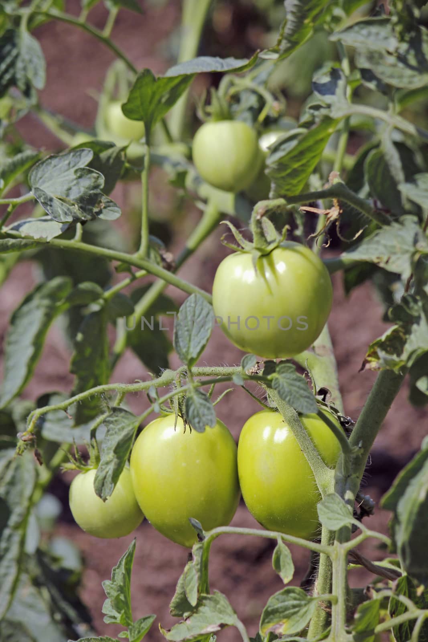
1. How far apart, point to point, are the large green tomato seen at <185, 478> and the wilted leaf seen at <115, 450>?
4.6 centimetres
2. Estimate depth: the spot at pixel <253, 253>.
46.3 centimetres
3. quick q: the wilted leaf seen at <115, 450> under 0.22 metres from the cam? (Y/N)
N
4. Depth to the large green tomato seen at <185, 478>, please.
50.5 centimetres
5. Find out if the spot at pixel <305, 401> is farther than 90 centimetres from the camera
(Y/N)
N
